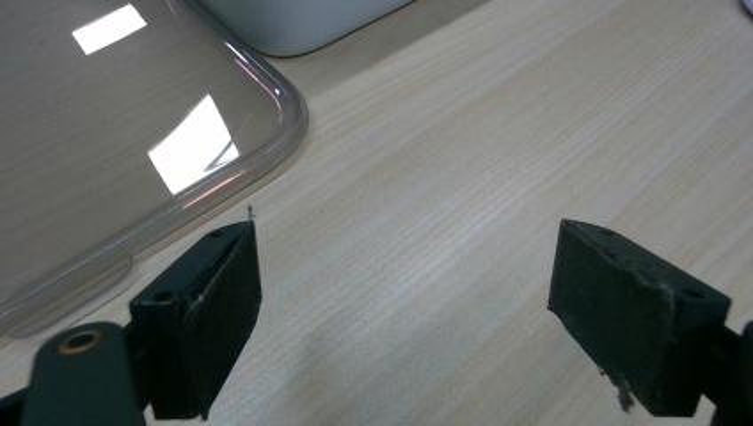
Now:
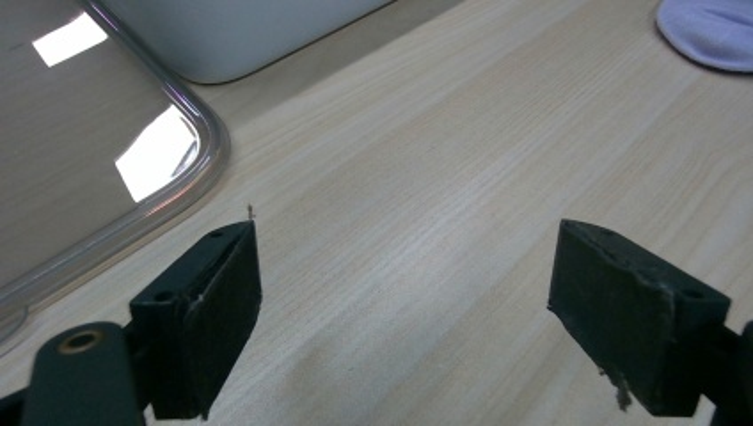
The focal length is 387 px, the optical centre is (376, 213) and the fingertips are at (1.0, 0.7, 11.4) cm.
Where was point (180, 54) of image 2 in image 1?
[255, 26]
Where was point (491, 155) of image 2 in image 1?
[559, 136]
